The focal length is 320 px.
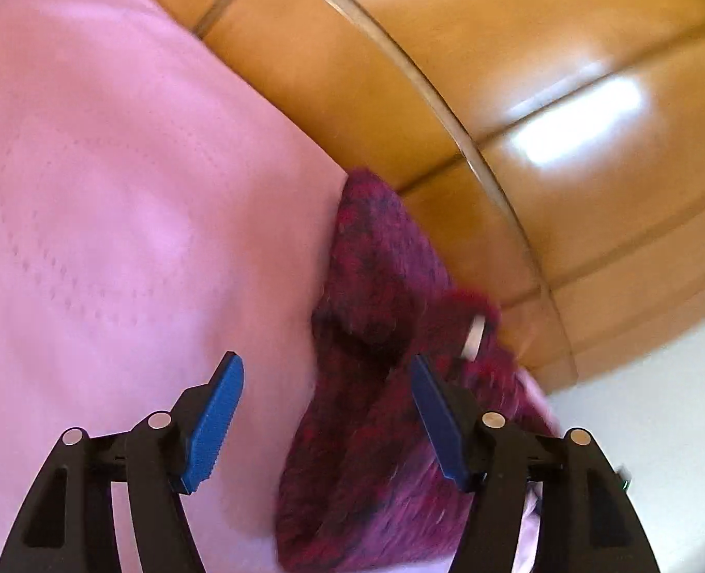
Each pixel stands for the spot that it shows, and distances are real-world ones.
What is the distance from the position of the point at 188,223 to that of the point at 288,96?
288mm

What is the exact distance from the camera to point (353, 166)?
44.6cm

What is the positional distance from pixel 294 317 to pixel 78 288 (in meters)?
0.141

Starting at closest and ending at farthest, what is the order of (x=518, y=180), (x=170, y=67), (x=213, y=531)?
1. (x=213, y=531)
2. (x=170, y=67)
3. (x=518, y=180)

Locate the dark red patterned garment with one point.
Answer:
(370,399)

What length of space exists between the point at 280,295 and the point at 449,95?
0.342 metres

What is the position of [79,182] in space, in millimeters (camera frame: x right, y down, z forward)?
(-154, -58, 124)

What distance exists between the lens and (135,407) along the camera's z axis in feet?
0.371

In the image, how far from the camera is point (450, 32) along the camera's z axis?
0.937ft

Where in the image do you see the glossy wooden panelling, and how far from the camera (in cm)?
[510,89], 33.0 cm

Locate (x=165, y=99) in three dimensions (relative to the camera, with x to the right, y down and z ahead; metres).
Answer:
(-0.156, -0.158, 0.200)

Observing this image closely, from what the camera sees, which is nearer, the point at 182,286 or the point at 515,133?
the point at 182,286

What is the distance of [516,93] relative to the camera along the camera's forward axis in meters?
0.334

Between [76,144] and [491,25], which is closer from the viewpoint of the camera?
[76,144]

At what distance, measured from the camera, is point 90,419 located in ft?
0.306

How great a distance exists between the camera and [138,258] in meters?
0.144

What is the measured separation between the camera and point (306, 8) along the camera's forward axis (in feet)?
0.893

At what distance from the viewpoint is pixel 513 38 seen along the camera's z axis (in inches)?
10.81

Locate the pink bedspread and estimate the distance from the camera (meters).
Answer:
(96,244), 0.125 meters

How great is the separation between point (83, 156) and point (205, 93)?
0.505 feet
